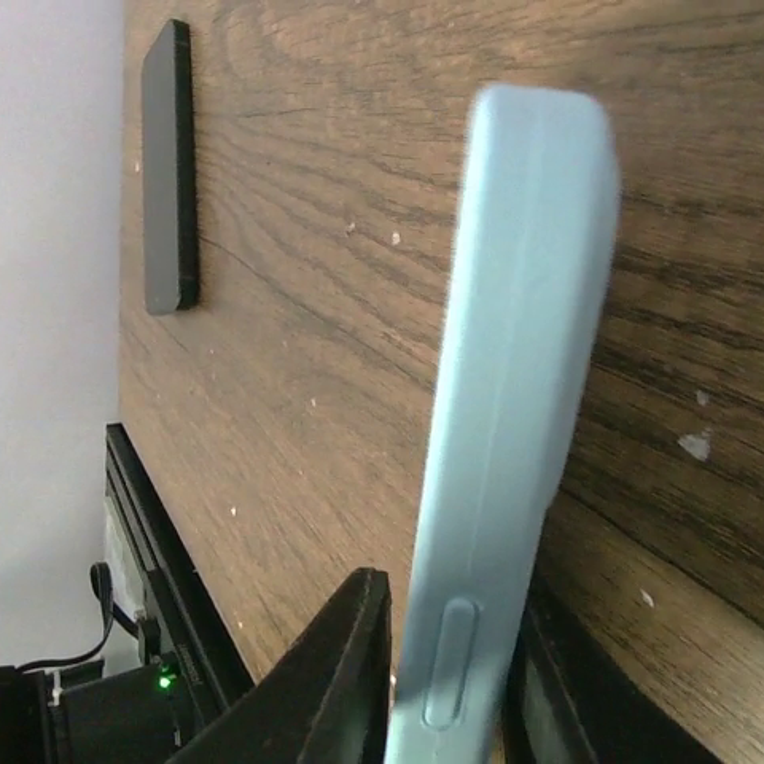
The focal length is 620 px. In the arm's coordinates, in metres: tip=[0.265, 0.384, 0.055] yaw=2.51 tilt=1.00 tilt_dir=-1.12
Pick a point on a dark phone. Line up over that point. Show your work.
Dark phone: pixel (167, 91)
Spot straight below the gripper: (608, 560)
Gap right in the image ≈ -0.264 m
Gap up in the image ≈ 0.176 m
Image right, in the arm's axes = (cos(yaw), sin(yaw)) = (cos(2.51), sin(2.51)) = (-0.807, 0.590)
Image up, in the arm's axes = (-sin(yaw), cos(yaw)) = (-0.590, -0.807)
Move = gap right · image right + gap up · image up = -0.264 · (-0.807, 0.590) + 0.176 · (-0.590, -0.807) = (0.109, -0.298) m
Target = tip + move = (0.265, 0.384) + (0.109, -0.298) = (0.374, 0.086) m
Length of the move = √(0.109² + (-0.298)²) = 0.317 m
Lined up before moving (within 0.02 m)? 0.317 ≥ 0.02, so no
